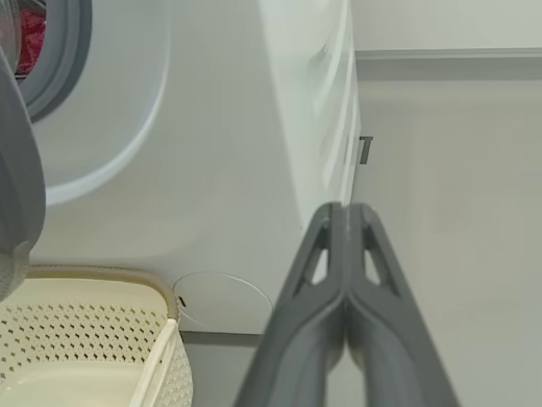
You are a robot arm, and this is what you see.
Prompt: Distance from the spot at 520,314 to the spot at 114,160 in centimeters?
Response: 44.4 cm.

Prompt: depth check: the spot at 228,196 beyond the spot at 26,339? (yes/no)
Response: No.

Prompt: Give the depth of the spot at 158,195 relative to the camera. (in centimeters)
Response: 43.8 cm.

